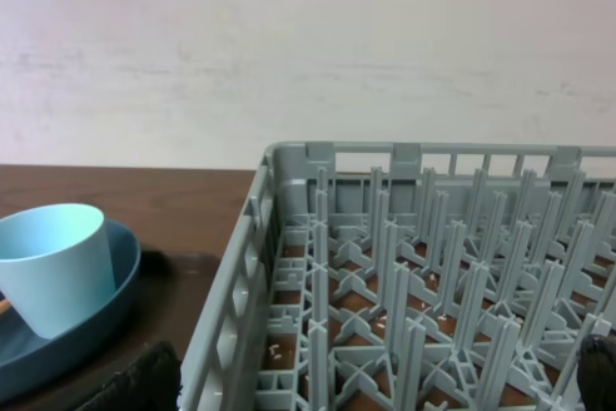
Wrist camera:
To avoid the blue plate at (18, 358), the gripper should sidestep right.
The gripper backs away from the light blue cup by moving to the right.
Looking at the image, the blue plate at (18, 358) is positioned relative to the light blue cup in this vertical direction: down.
